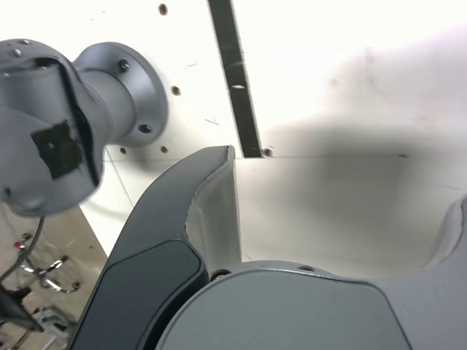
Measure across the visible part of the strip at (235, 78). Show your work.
Real size ≈ 1.7 cm
Endpoints: (226, 80), (246, 76)
Size in the image = √((246 - 226)² + (80 - 76)²) = 20 px
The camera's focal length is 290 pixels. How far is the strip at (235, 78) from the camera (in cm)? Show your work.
Depth = focal length · real size / size in the image = 290 · 1.7 / 20 = 24.6 cm
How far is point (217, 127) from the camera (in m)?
0.271
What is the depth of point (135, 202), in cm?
37.2
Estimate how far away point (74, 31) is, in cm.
27.2
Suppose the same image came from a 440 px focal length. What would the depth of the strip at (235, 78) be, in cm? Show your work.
Depth = focal length · real size / size in the image = 440 · 1.7 / 20 = 37.4 cm
